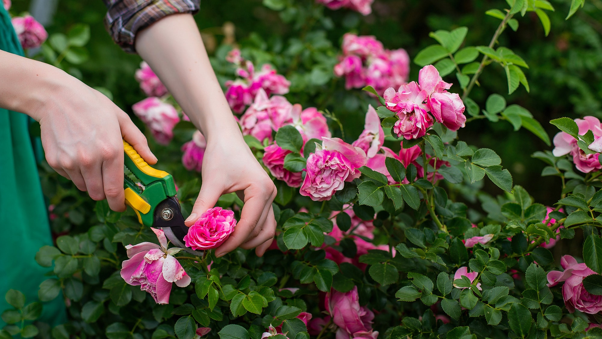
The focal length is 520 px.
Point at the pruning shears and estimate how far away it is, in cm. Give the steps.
Location: (153, 198)
Endpoints: (123, 140), (197, 254)
Apparent span = sqrt((197 - 123)^2 + (254 - 140)^2) = 136 px
Actual span: about 13.4 cm
Distance from the camera = focal length * actual span / apparent span = 520 * 13.4 / 136 = 51.2 cm
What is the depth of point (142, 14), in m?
0.628
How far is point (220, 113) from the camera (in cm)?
57.0
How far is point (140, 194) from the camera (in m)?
0.517
